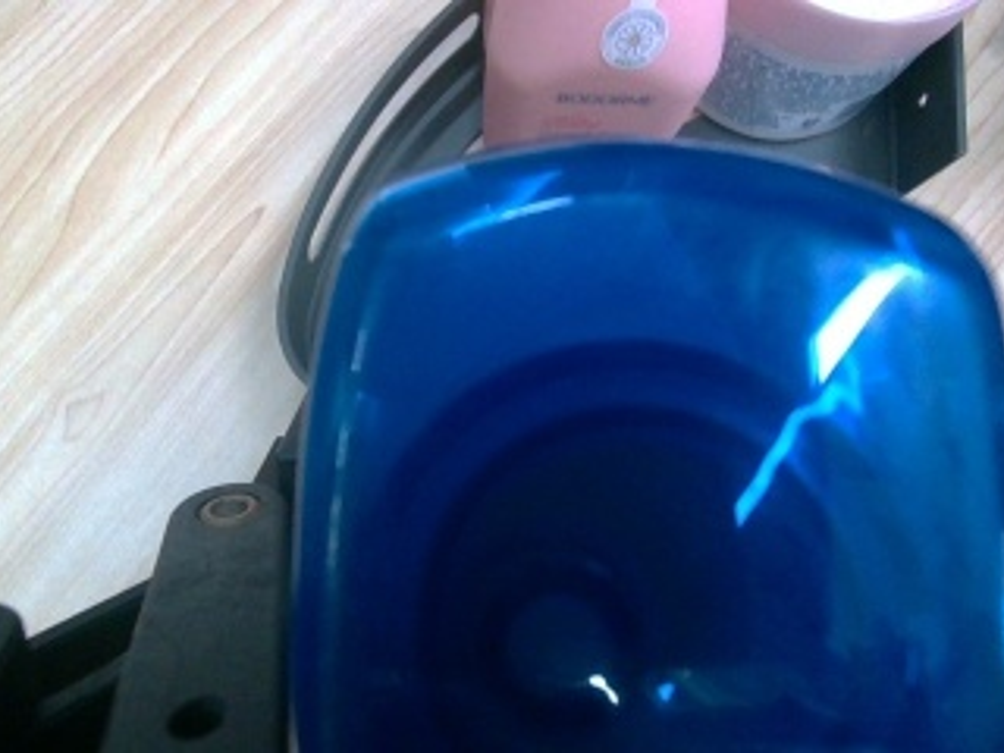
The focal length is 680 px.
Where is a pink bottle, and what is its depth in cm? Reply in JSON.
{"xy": [597, 64], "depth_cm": 18.8}
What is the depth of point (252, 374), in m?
0.253
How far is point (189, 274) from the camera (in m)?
0.260
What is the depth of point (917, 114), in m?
0.250
